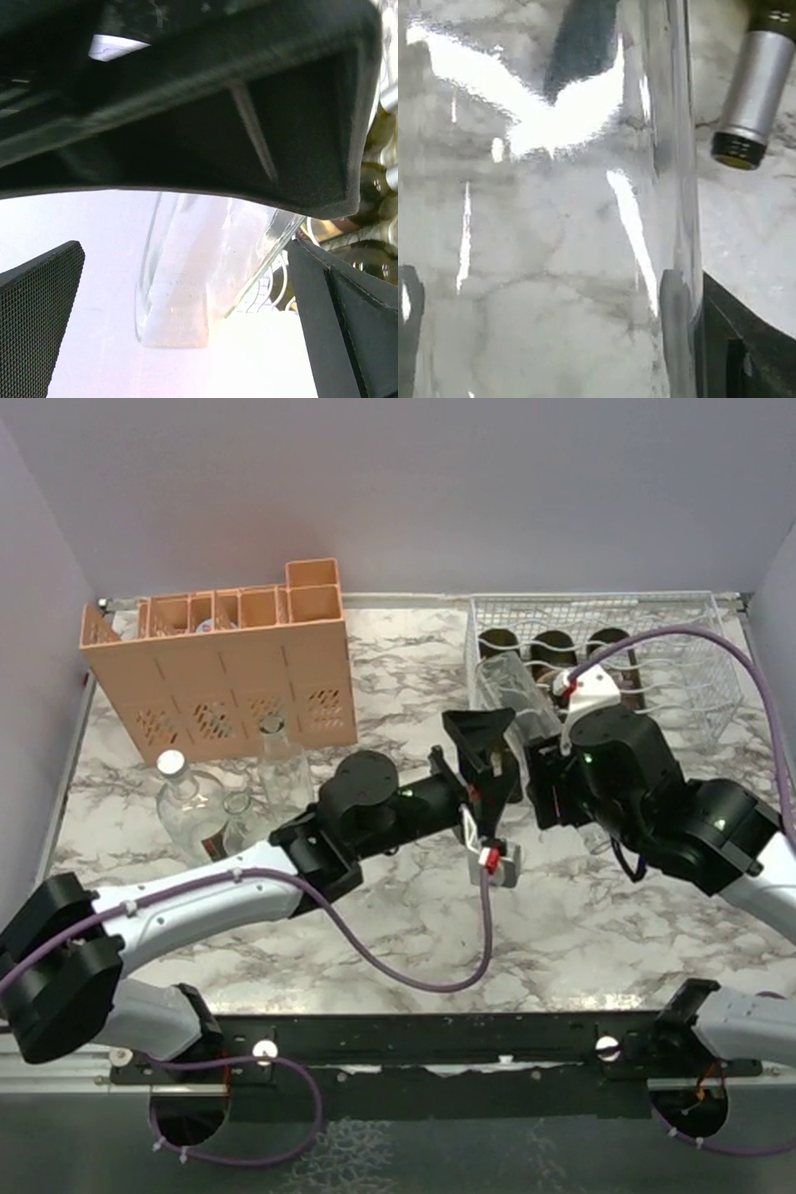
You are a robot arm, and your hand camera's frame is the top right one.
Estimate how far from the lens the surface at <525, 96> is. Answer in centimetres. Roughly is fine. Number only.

12

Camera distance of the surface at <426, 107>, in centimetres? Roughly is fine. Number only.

12

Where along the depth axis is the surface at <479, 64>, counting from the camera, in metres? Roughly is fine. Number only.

0.12

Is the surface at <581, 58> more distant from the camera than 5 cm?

Yes

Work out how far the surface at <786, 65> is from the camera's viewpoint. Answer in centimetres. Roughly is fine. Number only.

35

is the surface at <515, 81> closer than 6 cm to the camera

No

